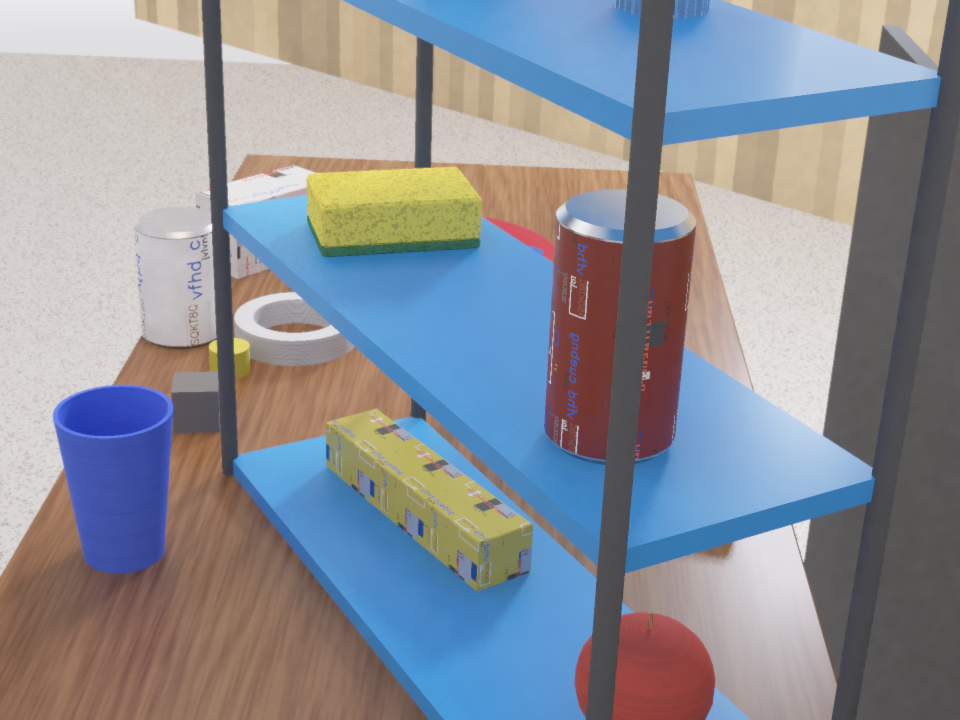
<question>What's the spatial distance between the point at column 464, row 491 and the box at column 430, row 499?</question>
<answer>Around 2.6 cm</answer>
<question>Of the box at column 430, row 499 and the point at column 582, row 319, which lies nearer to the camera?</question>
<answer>The point at column 582, row 319</answer>
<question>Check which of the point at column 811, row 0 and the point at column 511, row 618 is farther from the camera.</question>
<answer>The point at column 811, row 0</answer>
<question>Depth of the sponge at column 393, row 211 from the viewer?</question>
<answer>Around 97.6 cm</answer>
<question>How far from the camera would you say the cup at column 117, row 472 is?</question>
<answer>Around 97.7 cm</answer>
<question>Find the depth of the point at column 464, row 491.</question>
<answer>Around 103.1 cm</answer>
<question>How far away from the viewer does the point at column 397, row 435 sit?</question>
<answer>Around 110.1 cm</answer>
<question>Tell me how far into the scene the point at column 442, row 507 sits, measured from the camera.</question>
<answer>Around 101.1 cm</answer>
